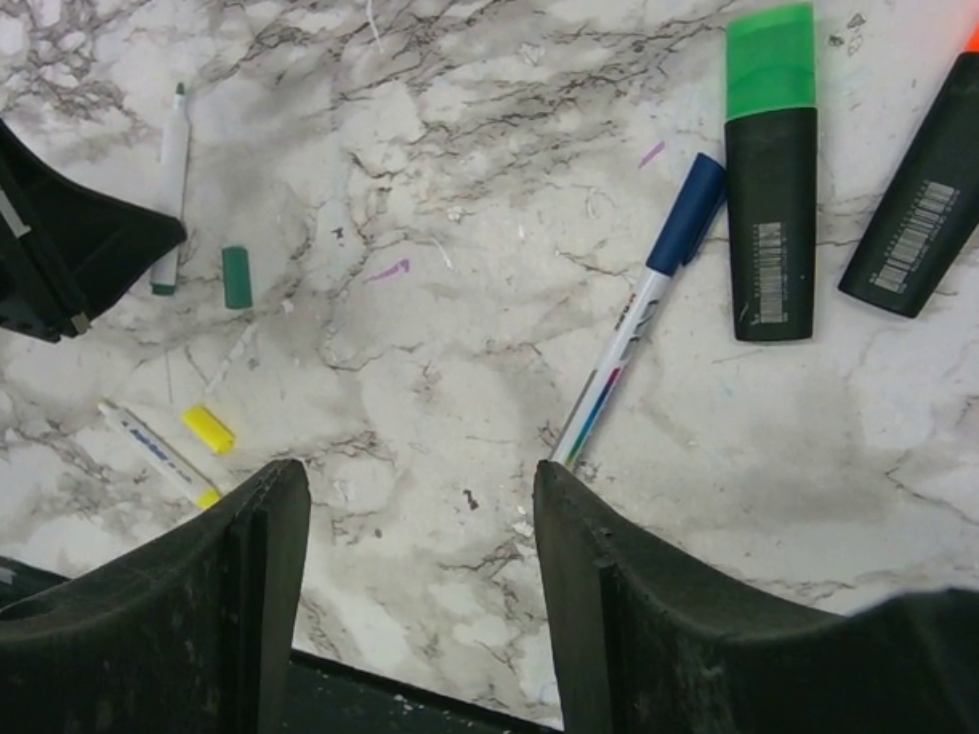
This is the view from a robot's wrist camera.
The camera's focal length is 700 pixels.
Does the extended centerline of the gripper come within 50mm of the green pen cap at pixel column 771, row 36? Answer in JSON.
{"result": false}
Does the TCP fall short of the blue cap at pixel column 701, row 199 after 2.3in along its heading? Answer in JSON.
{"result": true}
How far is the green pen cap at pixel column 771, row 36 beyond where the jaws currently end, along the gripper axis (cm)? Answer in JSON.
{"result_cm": 14.5}
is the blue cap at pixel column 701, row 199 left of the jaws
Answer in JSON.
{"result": false}
